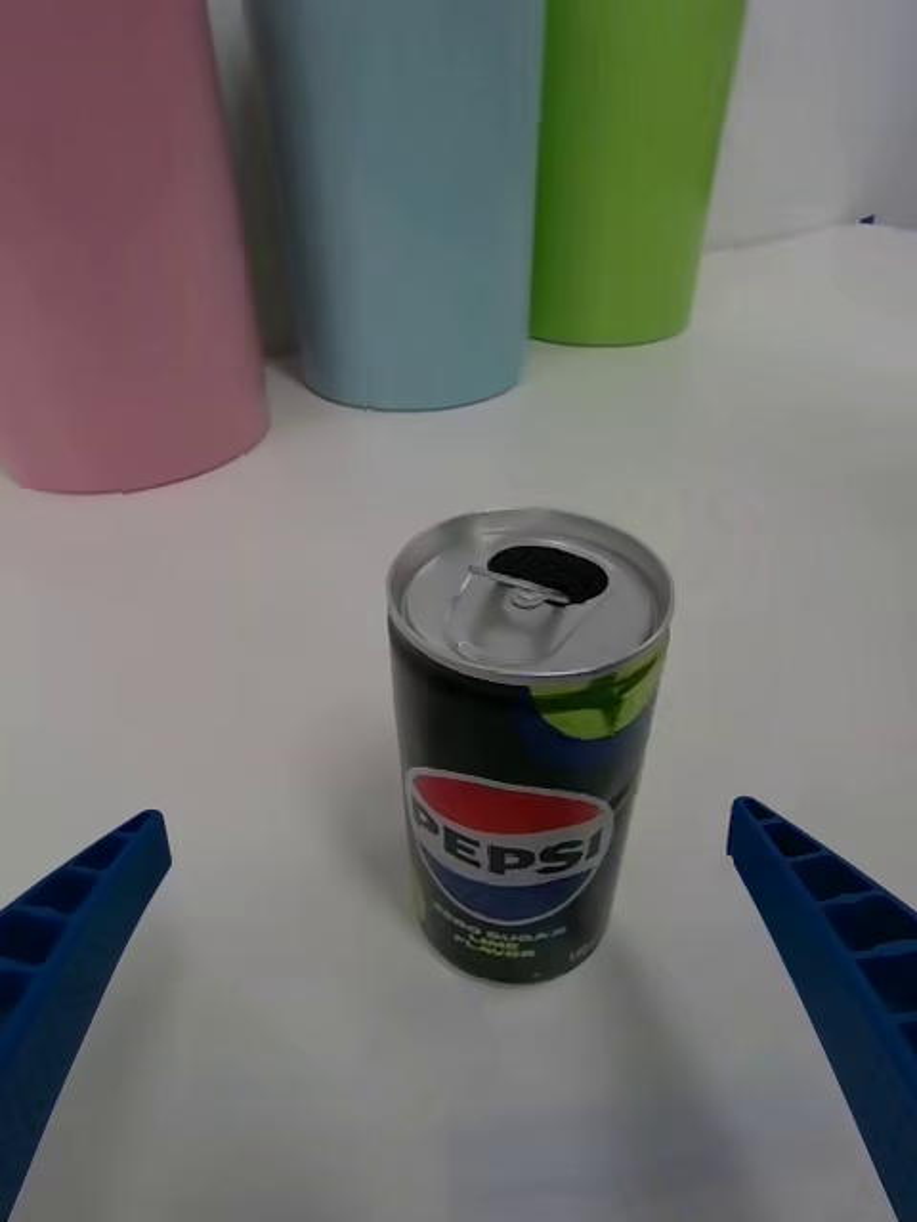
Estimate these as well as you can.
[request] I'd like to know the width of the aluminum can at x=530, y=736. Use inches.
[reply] roughly 1.9 in
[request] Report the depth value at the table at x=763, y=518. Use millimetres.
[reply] I'd estimate 345 mm.
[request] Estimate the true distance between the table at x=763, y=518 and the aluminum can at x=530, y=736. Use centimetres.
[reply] They're about 26.2 cm apart.
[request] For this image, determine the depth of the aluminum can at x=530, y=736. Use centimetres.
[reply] The aluminum can at x=530, y=736 sits about 12.5 cm away.
